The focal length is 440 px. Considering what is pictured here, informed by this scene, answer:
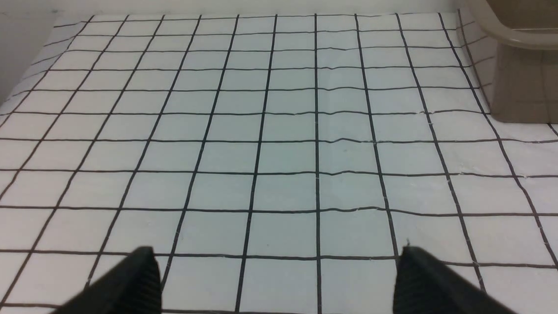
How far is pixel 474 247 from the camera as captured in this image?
283 mm

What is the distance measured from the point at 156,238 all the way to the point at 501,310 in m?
0.247

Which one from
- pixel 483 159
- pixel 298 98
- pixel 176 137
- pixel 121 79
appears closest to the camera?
pixel 483 159

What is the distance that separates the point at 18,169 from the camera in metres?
0.354

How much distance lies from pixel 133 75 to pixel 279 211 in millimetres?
242

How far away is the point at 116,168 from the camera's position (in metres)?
0.351

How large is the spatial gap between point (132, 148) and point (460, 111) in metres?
0.281

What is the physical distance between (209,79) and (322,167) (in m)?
0.170

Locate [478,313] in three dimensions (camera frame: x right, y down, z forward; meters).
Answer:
(0.037, 0.029, 0.083)

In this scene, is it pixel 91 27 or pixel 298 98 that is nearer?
pixel 298 98

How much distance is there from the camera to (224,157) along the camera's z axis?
35.7 cm

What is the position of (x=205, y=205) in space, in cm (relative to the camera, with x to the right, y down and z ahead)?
(-5.3, 3.5, 31.8)

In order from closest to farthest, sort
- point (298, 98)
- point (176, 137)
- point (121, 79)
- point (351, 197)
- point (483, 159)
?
point (351, 197), point (483, 159), point (176, 137), point (298, 98), point (121, 79)

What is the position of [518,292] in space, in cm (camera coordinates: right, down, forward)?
(13.7, 7.8, 25.8)

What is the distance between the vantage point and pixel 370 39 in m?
0.499

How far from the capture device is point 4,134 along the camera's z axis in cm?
39.0

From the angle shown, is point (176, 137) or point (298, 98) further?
point (298, 98)

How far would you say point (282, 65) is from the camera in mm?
463

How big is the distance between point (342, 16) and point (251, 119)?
22.8cm

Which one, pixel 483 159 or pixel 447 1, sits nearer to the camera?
pixel 483 159

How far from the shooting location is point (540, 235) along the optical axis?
0.288m

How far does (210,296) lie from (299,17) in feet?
1.278

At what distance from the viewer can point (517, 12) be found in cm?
48.8
